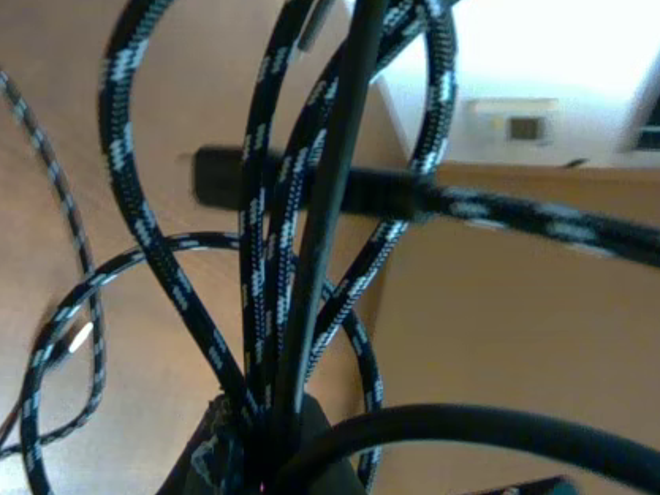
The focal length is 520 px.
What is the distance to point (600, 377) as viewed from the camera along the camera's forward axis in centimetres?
91.0

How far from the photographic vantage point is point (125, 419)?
38.0 cm

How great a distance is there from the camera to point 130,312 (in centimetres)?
37.2

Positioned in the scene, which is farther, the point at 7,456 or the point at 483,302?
the point at 483,302

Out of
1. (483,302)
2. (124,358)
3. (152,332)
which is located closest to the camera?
(124,358)

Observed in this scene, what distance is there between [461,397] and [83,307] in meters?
0.779

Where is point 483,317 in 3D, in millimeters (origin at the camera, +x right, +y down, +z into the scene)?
(280, 129, 987)

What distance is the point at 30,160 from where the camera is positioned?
0.279m

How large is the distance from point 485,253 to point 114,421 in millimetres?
803

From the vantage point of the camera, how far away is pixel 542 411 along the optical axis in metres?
0.917

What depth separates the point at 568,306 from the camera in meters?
0.954

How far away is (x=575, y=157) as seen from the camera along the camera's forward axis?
970 mm

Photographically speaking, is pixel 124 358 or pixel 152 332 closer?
pixel 124 358

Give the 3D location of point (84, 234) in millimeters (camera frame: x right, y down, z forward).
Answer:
(-162, -8, 323)

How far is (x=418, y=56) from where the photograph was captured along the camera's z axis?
2.549ft

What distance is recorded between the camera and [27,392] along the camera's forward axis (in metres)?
0.294

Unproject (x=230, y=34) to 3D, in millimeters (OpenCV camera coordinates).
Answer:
(-90, -192, 452)

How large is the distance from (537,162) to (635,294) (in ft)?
0.941

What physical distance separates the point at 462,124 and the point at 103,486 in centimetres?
79.0

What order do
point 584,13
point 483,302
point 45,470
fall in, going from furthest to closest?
point 483,302, point 584,13, point 45,470

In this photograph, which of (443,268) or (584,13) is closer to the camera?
(584,13)

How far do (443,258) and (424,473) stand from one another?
0.398 m

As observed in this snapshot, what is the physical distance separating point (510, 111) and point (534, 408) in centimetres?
50.5
